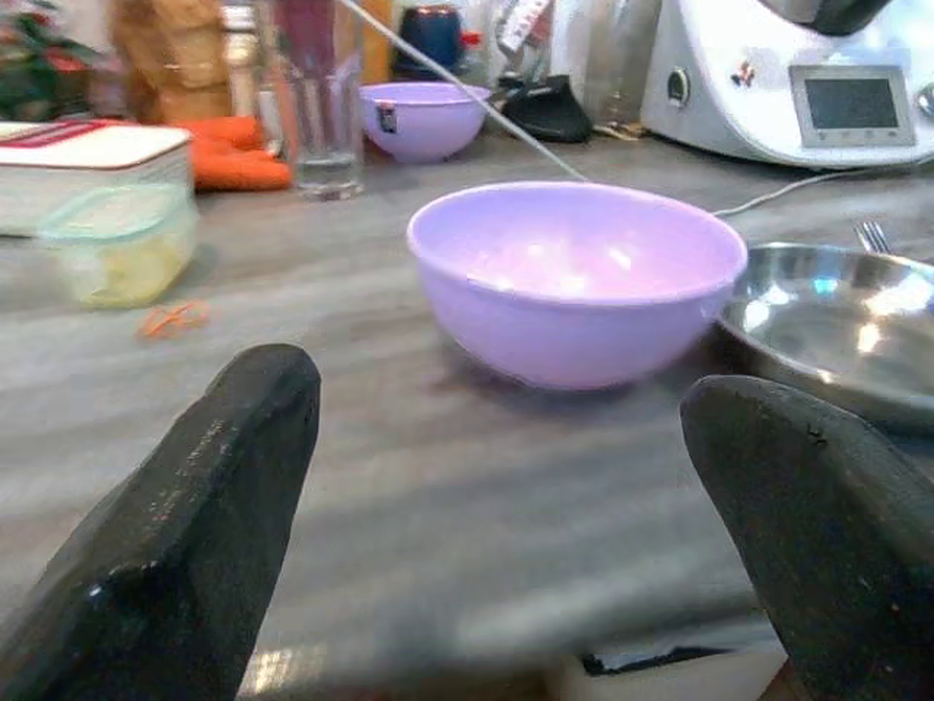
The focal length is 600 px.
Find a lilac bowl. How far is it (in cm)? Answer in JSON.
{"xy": [578, 278], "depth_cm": 30.7}
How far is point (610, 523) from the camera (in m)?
0.196
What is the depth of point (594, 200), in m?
0.311
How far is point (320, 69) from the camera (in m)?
0.422
